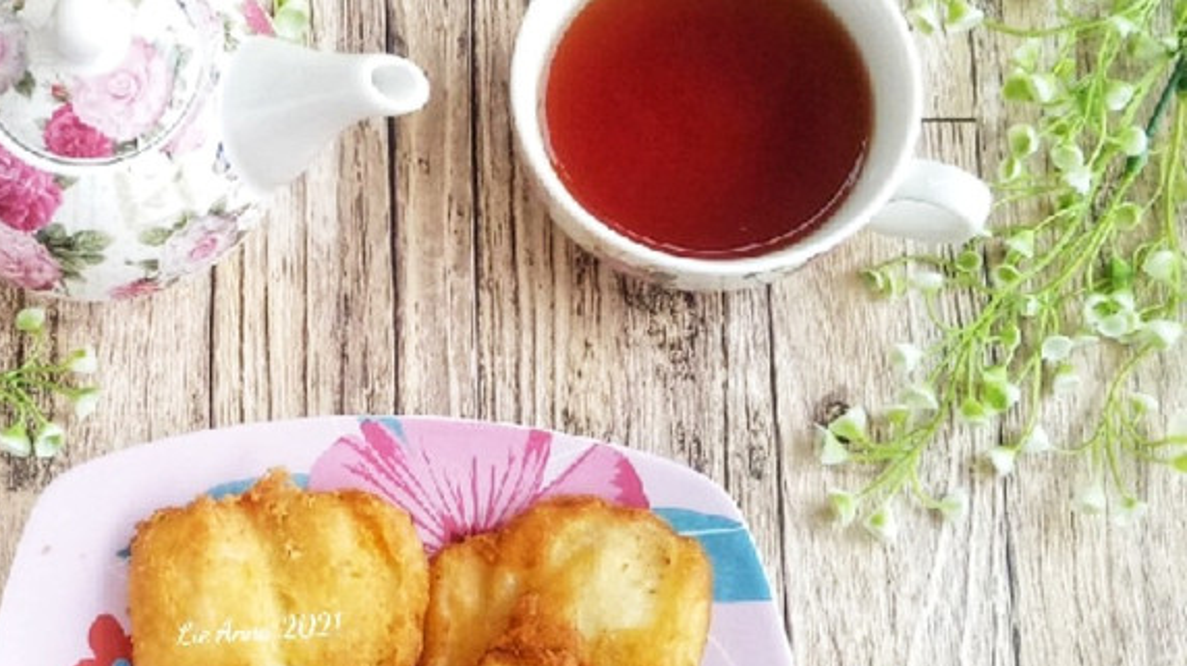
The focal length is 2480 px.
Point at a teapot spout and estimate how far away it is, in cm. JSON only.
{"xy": [306, 104], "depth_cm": 55.9}
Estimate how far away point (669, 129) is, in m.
0.610
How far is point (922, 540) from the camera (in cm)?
64.4
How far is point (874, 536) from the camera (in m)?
0.642
